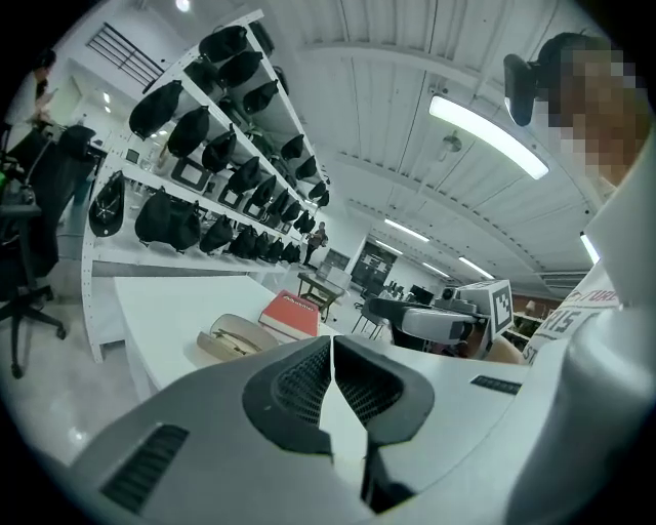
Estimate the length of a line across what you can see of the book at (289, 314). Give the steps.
Actual span ≈ 17.6 cm
Endpoints: (267, 304), (318, 328)
Apparent span = sqrt((318 - 267)^2 + (328 - 304)^2) = 56 px
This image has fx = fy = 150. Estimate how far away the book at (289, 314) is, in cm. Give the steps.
Depth = focal length * actual span / apparent span = 150 * 17.6 / 56 = 47.1 cm
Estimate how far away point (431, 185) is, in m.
2.16
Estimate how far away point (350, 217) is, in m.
4.39
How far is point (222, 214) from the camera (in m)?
0.81
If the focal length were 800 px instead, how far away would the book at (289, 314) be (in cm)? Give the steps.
Depth = focal length * actual span / apparent span = 800 * 17.6 / 56 = 251.4 cm
